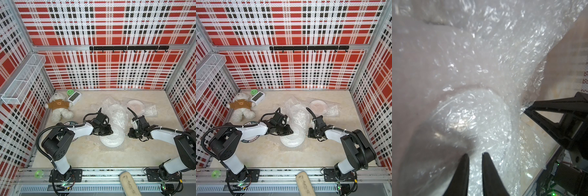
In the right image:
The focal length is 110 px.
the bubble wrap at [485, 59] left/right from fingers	Right by 0.01 meters.
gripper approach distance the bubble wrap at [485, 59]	0.04 meters.
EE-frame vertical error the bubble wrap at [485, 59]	Up by 0.07 meters.
